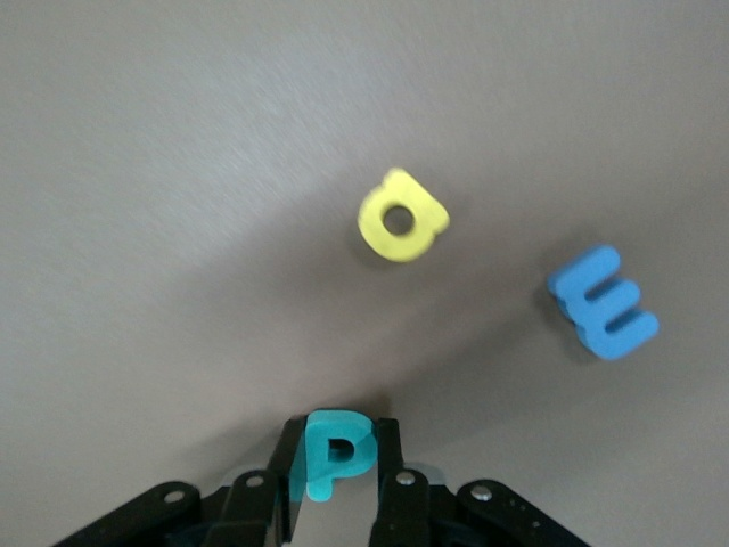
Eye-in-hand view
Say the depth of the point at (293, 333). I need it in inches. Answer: 6.0in from the camera.
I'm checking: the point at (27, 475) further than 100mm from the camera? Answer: yes
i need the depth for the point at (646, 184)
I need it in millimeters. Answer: The point at (646, 184) sits about 147mm away.
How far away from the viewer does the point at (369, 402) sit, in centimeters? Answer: 15.7cm or so.
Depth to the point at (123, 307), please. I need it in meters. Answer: Roughly 0.149m.
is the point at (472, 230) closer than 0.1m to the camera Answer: no
